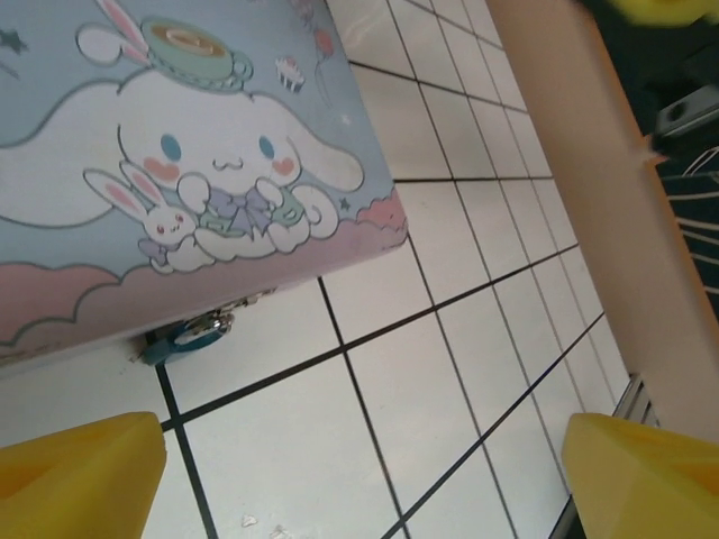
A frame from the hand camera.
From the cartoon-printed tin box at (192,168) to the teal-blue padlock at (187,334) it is six centimetres.
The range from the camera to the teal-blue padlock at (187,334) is sixteen centimetres.
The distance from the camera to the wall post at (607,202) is sixty-three centimetres.
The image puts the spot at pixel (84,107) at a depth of eleven centimetres.
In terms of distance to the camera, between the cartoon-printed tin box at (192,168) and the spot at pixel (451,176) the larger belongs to the spot at pixel (451,176).
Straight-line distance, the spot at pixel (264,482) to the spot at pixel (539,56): sixty-nine centimetres.
